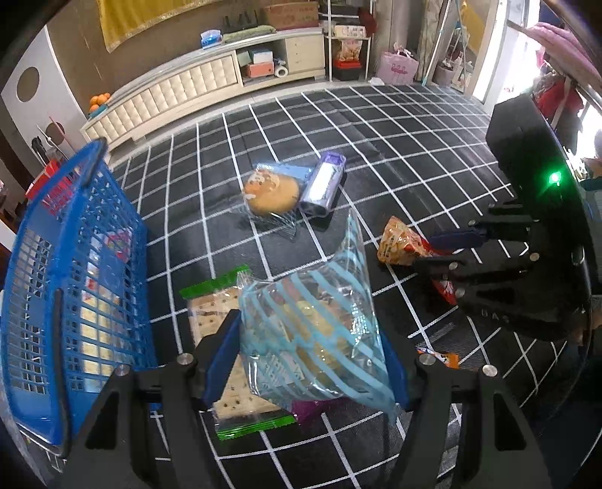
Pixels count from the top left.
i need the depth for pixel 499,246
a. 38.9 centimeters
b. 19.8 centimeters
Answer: b. 19.8 centimeters
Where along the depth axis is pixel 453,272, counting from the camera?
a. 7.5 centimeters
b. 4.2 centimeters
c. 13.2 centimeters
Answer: c. 13.2 centimeters
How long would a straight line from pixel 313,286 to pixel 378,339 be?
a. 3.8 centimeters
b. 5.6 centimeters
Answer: a. 3.8 centimeters
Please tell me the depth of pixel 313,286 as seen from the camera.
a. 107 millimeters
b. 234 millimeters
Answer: a. 107 millimeters
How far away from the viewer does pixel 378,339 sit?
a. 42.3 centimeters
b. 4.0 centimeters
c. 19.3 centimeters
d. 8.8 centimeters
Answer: d. 8.8 centimeters
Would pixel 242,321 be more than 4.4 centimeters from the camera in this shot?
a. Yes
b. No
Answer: a. Yes
